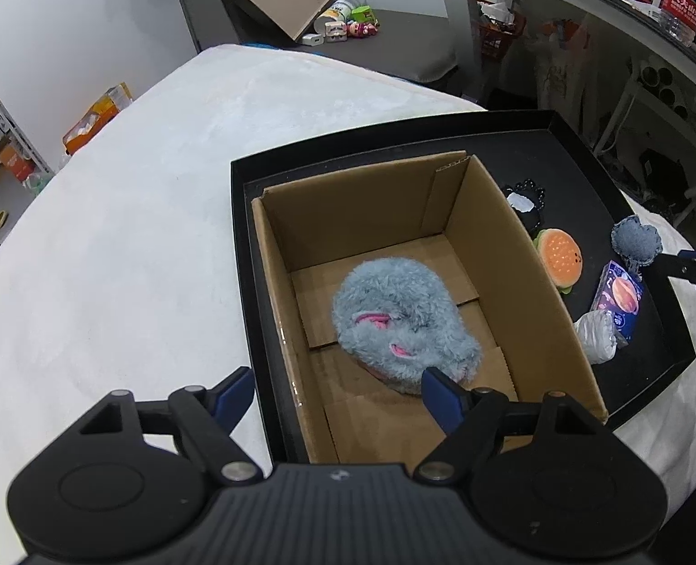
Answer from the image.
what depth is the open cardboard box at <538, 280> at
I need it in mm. 182 mm.
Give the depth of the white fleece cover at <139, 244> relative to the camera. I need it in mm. 326 mm.
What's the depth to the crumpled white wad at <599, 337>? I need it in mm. 211 mm.
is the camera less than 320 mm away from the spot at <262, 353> Yes.
